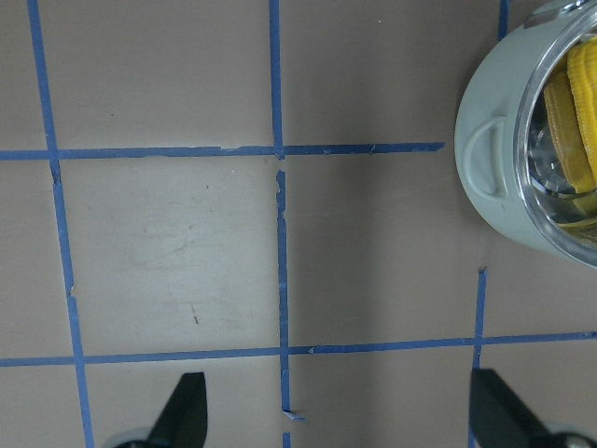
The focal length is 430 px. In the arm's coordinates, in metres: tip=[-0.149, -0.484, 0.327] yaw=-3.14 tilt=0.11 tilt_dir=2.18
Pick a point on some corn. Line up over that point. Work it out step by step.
Corn: pixel (564, 131)
Going straight down, the gripper lands at: (293, 219)
Error right in the image: about 0.283 m
Error up in the image: about 0.095 m
Image right, in the arm's axes = (cos(yaw), sin(yaw)) = (cos(-3.14), sin(-3.14)) = (-1.000, -0.002)
Image up, in the arm's axes = (-sin(yaw), cos(yaw)) = (0.002, -1.000)
Move = error right * image right + error up * image up = 0.283 * (-1.000, -0.002) + 0.095 * (0.002, -1.000) = (-0.283, -0.096) m
New position = tip + move = (-0.149, -0.484) + (-0.283, -0.096) = (-0.432, -0.580) m
Distance to move = sqrt((-0.283)^2 + (-0.096)^2) = 0.299 m
Lined up before the move (within 0.02 m)? 0.299 >= 0.02, so no
